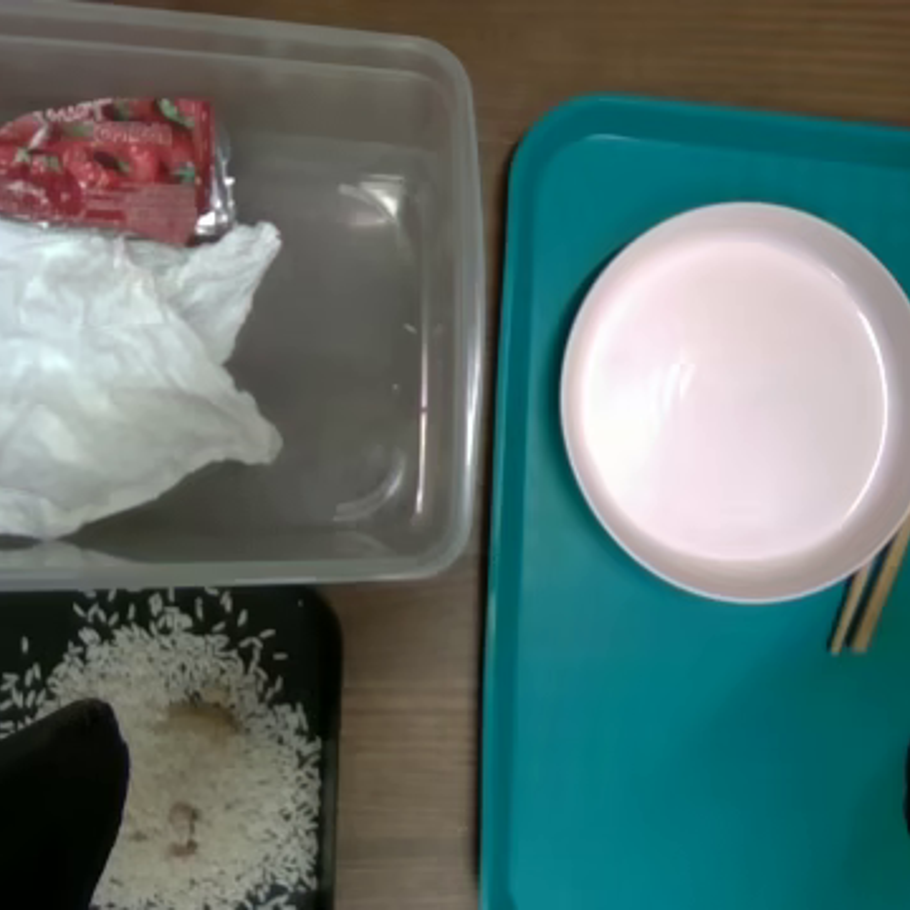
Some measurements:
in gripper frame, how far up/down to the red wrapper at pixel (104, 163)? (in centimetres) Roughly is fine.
Move the gripper 4cm up.
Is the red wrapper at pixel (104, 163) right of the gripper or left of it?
Left.
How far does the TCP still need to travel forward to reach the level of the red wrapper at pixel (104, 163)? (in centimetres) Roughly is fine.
Looks like 27cm.
